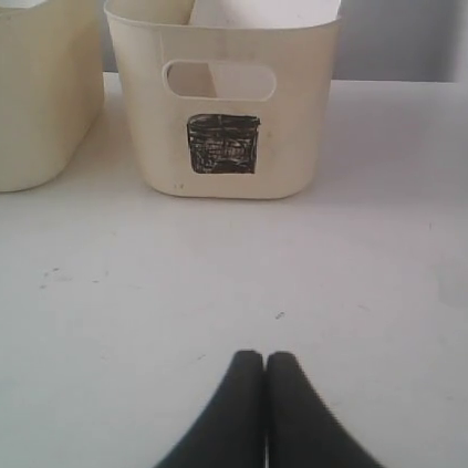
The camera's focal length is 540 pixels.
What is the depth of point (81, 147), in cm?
53.5
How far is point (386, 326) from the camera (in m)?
0.349
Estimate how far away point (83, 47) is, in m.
0.514
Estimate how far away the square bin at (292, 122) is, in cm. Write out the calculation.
Physical size ≈ 15.2 cm
Opposite edges: (125, 100), (326, 100)
Apparent size = 326 − 125 = 201 px
Distance = focal length × physical size / apparent size = 540 × 15.2 / 201 = 40.8 cm
